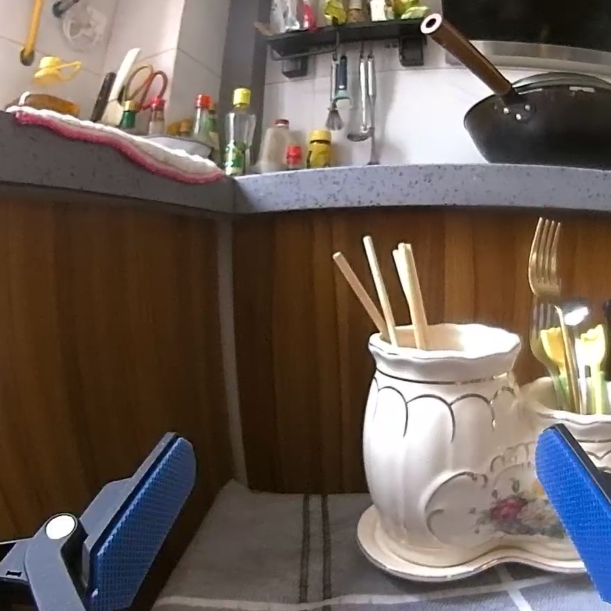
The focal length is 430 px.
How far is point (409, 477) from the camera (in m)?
0.206
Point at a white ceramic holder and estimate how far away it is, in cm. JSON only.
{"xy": [449, 424], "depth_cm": 19.9}
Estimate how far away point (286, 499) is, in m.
0.324
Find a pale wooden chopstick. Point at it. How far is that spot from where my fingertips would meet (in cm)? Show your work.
Where the fingertips would meet: pixel (366, 426), depth: about 13.1 cm
Pale wooden chopstick: pixel (360, 296), depth: about 24.4 cm
Ahead = object depth - fingertip depth = 24.4 - 13.1 = 11.3 cm
Right of the fingertips: about -0.4 cm
Down from the fingertips: about -4.5 cm
Straight-line distance = sqrt(ahead^2 + right^2 + down^2) = sqrt(11.3^2 + (-0.4)^2 + (-4.5)^2) = 12.2 cm
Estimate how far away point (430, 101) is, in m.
0.946
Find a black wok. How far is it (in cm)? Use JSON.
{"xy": [553, 118], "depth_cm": 53.9}
